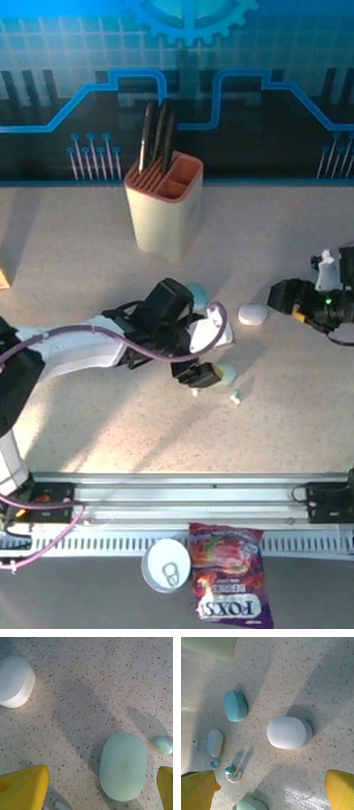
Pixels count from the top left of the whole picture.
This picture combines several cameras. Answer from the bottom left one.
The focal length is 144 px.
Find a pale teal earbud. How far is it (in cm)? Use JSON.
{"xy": [165, 744], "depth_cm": 14.0}
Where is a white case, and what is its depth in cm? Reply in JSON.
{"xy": [11, 681], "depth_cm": 15.3}
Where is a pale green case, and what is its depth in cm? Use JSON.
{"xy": [123, 766], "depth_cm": 12.2}
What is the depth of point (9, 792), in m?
0.061
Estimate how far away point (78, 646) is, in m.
0.198
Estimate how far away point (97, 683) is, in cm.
17.9
